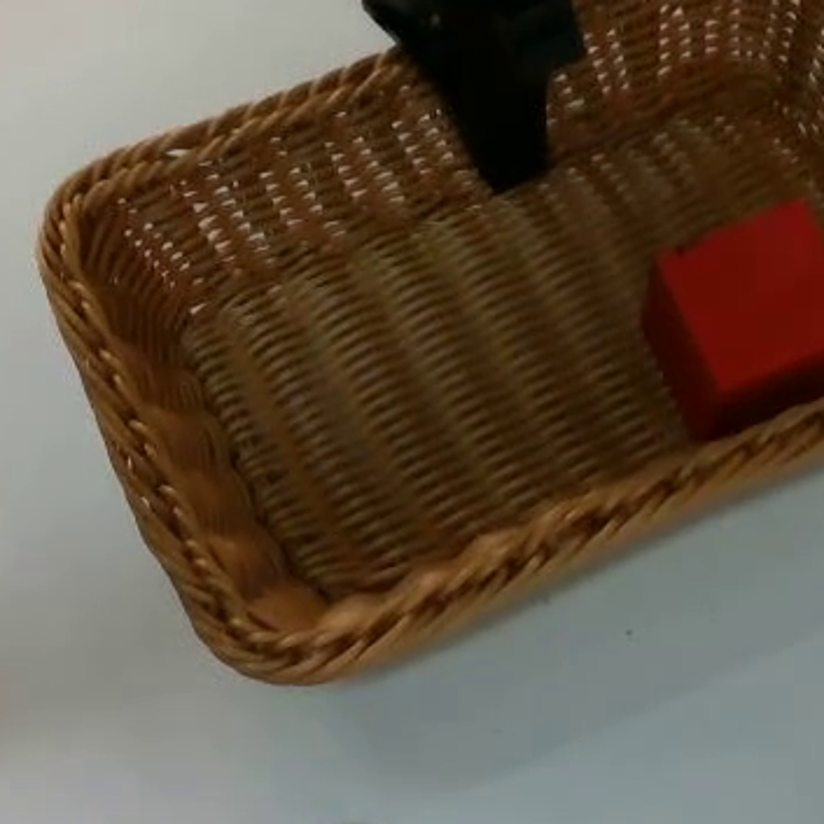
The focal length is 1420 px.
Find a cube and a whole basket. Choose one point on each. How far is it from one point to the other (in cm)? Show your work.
Cube: at (755, 309), depth ≈ 43.1 cm
Whole basket: at (297, 617), depth ≈ 42.7 cm
Difference in the image plane ≈ 16.7 cm
Depth difference = 43.1 - 42.7 = 0.4 cm
Total distance = √(difference in the image plane² + depth difference²) = √(16.7² + 0.4²) = 16.7 cm
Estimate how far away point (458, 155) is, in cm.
50.2
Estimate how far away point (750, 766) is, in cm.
44.0
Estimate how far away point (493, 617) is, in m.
0.463
